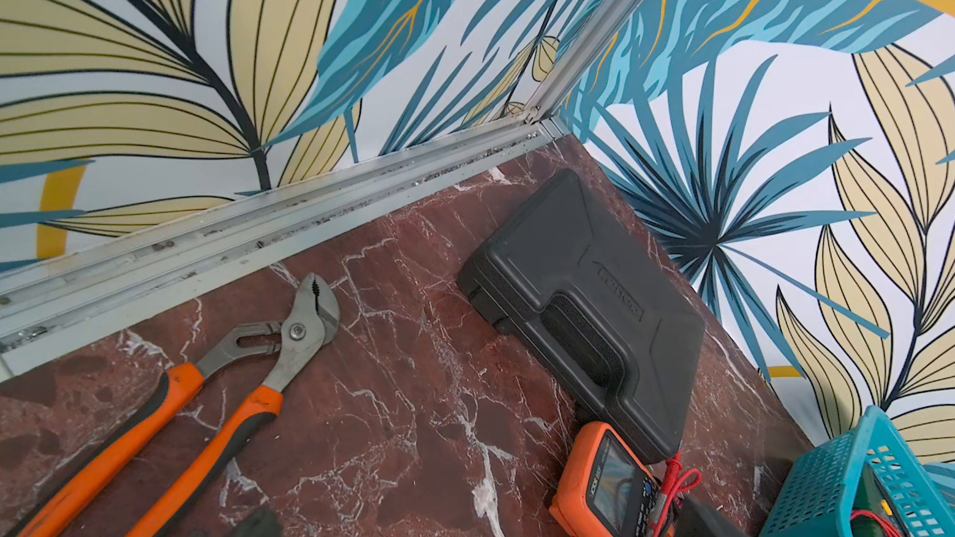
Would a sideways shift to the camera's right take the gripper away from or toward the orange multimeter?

toward

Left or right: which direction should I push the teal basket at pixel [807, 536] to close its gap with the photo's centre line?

left

